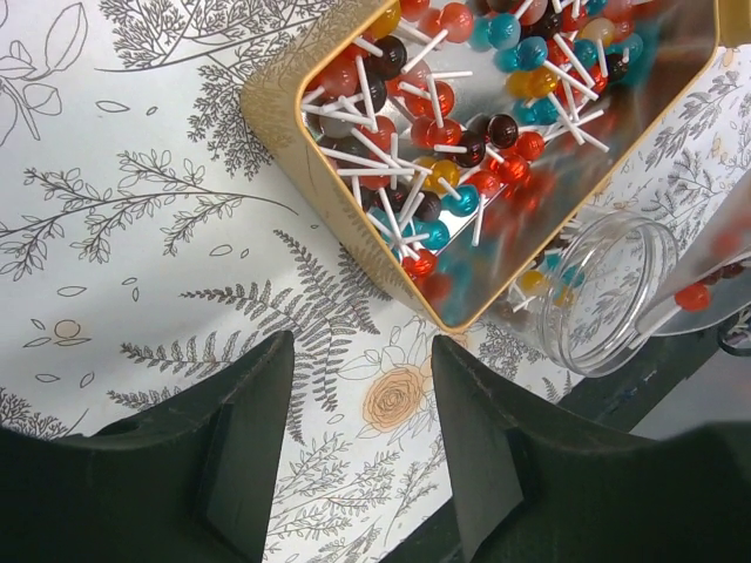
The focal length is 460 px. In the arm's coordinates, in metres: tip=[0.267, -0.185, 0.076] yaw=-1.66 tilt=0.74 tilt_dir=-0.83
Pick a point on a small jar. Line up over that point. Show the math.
Small jar: at (599, 302)
Going straight down, the gripper lands at: (290, 285)
Error right in the picture ≈ 0.232 m
Error up in the picture ≈ -0.056 m
Picture right, in the arm's axes = (cos(yaw), sin(yaw)) = (cos(-1.66), sin(-1.66)) = (-0.089, -0.996)
Picture up, in the arm's axes = (-sin(yaw), cos(yaw)) = (0.996, -0.089)
Move = error right × picture right + error up × picture up = 0.232 × (-0.089, -0.996) + (-0.056) × (0.996, -0.089) = (-0.076, -0.226) m
Target = tip + move = (0.267, -0.185) + (-0.076, -0.226) = (0.191, -0.411) m
Distance to move = √((-0.076)² + (-0.226)²) = 0.238 m
Lined up before the move (within 0.02 m)? 0.238 ≥ 0.02, so no
